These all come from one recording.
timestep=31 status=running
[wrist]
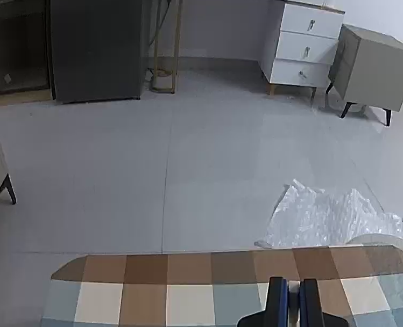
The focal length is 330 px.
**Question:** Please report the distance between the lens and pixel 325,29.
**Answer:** 160.1 centimeters

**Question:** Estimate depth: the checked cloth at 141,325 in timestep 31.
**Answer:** 37.8 centimeters

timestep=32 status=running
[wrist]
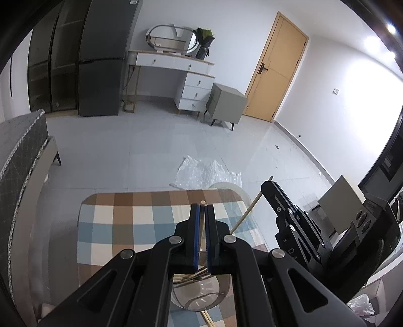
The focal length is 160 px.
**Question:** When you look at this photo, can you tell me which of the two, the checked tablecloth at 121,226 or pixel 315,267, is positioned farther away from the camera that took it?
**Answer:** the checked tablecloth at 121,226

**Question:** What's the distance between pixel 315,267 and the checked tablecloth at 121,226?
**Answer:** 44.6 centimeters

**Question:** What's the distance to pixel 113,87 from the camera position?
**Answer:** 120.1 centimeters

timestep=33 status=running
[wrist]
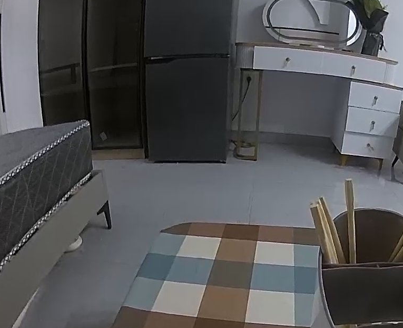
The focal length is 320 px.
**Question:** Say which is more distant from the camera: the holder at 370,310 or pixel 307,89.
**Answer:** pixel 307,89

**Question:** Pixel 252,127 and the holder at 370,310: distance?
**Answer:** 212.7 centimeters

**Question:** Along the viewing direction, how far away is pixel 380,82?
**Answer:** 167.7 centimeters

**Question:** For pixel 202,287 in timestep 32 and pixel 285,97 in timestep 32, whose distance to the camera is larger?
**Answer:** pixel 285,97 in timestep 32

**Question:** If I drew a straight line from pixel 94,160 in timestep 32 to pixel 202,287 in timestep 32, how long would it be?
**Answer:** 108.0 centimeters

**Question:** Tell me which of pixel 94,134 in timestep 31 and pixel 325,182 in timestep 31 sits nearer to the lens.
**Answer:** pixel 325,182 in timestep 31

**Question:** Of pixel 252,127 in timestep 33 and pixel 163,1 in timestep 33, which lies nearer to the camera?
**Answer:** pixel 163,1 in timestep 33

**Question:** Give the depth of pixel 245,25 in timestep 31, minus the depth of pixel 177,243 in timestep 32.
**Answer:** 196.2 centimeters

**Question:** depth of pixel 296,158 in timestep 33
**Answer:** 205.5 centimeters

